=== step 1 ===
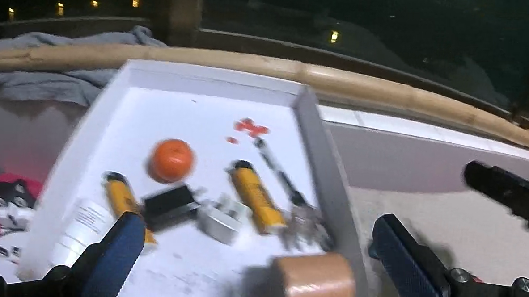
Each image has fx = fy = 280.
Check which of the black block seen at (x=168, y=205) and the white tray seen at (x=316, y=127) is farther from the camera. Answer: the white tray
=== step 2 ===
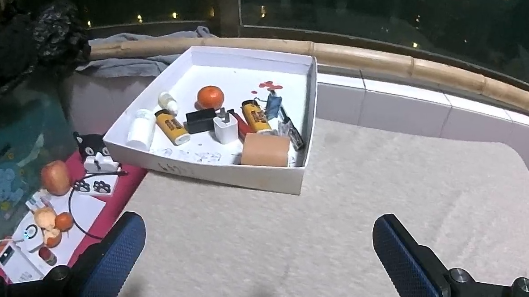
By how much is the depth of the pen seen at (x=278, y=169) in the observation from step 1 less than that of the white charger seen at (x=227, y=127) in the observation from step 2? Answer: 50 mm
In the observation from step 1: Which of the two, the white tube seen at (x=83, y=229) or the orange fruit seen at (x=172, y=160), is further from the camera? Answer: the orange fruit
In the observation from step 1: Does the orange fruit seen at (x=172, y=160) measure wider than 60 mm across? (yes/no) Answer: no
